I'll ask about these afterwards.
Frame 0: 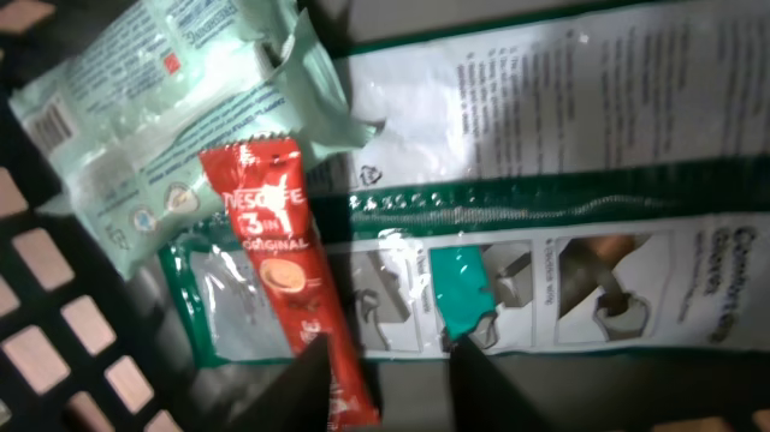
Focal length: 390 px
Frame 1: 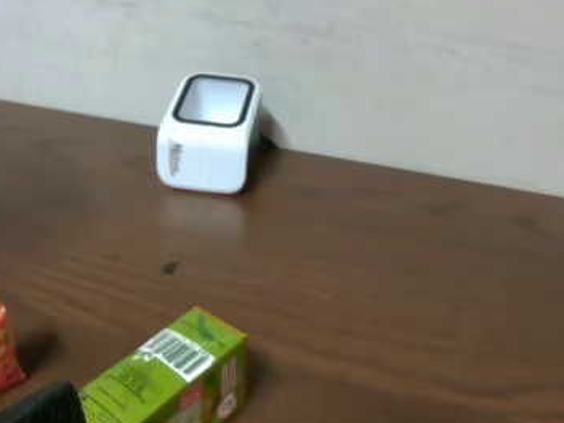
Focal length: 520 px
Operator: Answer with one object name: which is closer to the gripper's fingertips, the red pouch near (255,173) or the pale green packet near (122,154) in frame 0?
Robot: the red pouch
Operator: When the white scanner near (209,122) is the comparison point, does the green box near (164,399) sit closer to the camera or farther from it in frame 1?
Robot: closer
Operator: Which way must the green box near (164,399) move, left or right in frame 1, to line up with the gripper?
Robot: right
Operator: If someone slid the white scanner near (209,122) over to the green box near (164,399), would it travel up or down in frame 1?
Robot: down
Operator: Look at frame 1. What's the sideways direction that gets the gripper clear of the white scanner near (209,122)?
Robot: right
